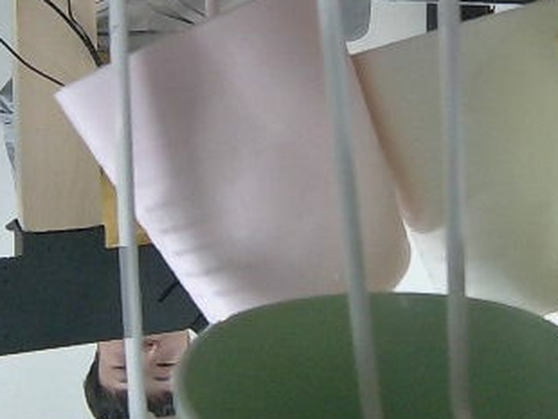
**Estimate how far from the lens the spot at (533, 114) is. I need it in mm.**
About 203 mm.

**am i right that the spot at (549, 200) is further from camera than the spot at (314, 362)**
Yes.

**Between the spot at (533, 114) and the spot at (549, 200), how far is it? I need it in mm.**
About 23 mm.

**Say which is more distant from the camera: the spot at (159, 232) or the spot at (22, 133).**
The spot at (22, 133).

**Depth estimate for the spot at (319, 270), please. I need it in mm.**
About 200 mm.

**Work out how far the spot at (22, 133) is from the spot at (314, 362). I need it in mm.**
About 941 mm.

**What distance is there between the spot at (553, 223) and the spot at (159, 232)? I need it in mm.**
About 99 mm.

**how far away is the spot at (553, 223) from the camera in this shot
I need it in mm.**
About 212 mm.

